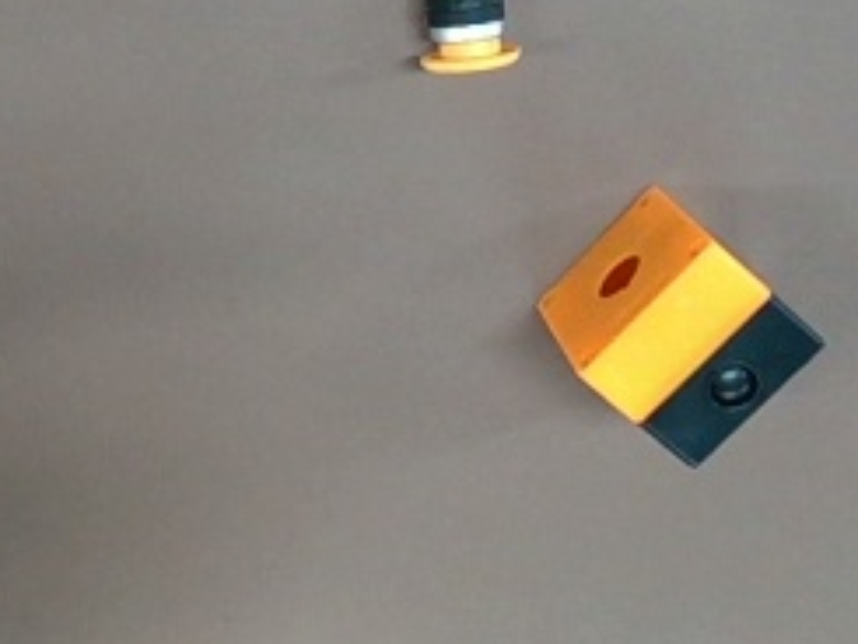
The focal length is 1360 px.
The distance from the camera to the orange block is 0.514 m.
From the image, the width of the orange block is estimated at 0.072 m.
